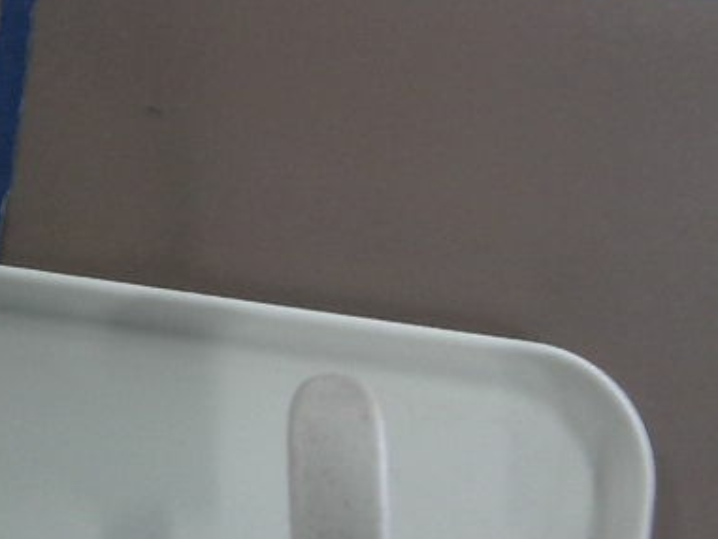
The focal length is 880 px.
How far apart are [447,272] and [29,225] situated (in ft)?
0.37

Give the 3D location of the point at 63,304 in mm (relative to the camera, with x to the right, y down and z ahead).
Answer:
(-76, 9, 221)

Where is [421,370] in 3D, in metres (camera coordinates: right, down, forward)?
(0.016, 0.026, 0.232)

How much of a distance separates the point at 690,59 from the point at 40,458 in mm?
209

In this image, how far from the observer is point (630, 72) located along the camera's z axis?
0.25 metres

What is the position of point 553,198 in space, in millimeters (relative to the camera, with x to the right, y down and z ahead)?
(53, -20, 247)

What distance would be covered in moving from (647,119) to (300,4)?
0.338ft

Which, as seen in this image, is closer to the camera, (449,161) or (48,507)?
(48,507)

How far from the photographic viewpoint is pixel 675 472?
242 millimetres

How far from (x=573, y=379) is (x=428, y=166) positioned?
0.07 meters

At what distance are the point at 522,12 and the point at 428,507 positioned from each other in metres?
0.14

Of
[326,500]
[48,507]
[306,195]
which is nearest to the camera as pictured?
[326,500]

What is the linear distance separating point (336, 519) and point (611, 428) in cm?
10.1

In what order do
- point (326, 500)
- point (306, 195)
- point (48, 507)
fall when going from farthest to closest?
1. point (306, 195)
2. point (48, 507)
3. point (326, 500)

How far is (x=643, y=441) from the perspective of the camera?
23.0cm

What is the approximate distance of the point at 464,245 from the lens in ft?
0.80

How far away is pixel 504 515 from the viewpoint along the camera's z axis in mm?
231

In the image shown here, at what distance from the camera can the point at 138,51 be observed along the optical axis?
0.778 feet

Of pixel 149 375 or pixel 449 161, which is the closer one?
pixel 149 375

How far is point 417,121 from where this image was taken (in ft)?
0.80

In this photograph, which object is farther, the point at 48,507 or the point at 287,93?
the point at 287,93

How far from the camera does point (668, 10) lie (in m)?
0.26

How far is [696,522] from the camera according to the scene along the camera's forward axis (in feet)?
0.79
